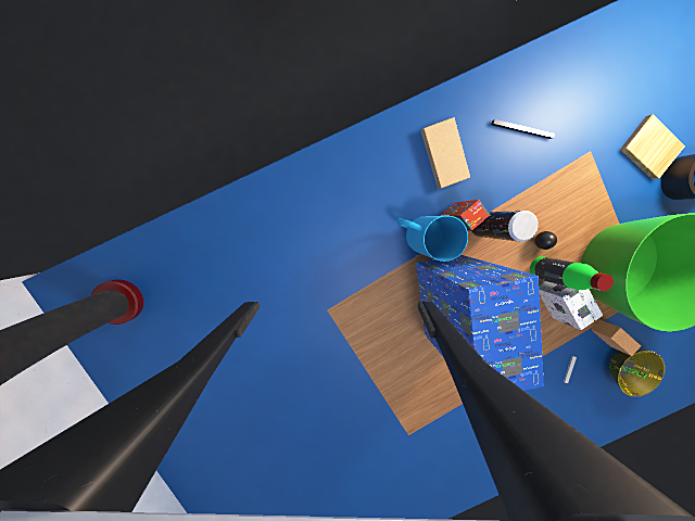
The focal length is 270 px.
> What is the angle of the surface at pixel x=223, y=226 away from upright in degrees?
90
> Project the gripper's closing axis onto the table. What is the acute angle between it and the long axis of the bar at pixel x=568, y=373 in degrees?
79
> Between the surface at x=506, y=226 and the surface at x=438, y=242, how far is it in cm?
14.4
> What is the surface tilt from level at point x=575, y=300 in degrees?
0
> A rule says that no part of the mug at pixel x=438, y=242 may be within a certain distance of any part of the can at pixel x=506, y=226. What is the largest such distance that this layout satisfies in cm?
6.0
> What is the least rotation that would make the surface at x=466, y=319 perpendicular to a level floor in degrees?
1
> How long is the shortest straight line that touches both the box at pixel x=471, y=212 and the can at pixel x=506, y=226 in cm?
1.4
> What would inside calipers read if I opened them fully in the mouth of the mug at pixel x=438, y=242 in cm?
7.8
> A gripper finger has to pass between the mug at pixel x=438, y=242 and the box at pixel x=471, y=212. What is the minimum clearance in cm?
1.0
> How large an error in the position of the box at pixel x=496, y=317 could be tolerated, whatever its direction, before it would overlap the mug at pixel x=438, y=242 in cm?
1.6
